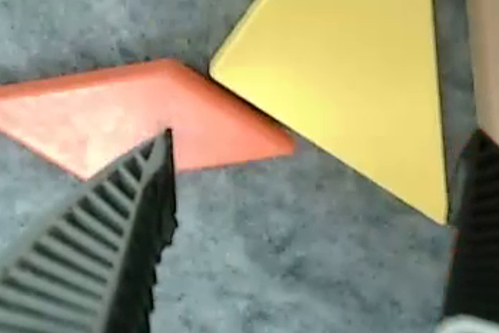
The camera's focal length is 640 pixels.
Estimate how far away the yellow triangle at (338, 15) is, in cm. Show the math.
True span ≈ 4.1 cm
Edges: (240, 23), (431, 8)
Span in the image = sqrt((431 - 240)^2 + (23 - 8)^2) = 192 px
Distance from the camera = focal length * true span / span in the image = 640 * 4.1 / 192 = 13.7 cm
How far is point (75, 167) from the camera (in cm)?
14.5
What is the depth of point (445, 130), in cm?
15.7
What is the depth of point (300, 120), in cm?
14.4
